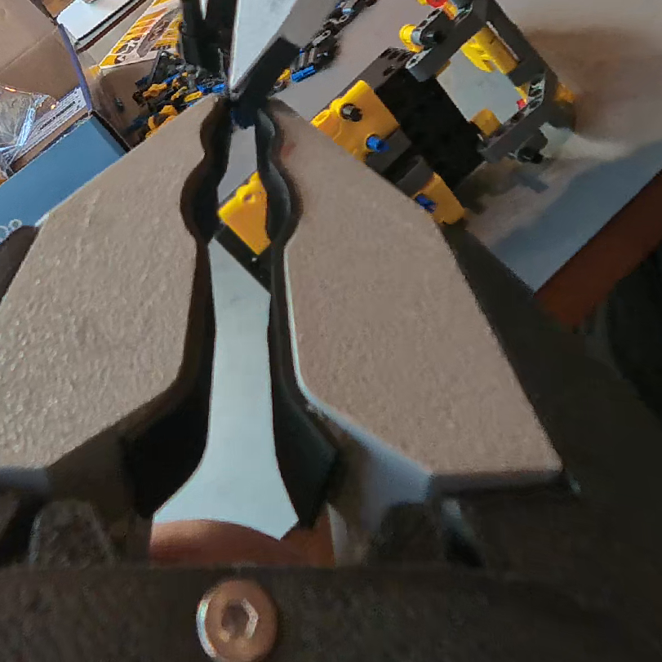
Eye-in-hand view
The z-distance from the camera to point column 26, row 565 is 6 centimeters.
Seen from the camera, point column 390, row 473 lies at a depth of 7 centimeters.
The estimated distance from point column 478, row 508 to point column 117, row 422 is 4 centimeters.
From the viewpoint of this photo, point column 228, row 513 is 26 centimeters away.
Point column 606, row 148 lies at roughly 26 centimeters from the camera.
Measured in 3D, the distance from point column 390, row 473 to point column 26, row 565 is 3 centimeters.
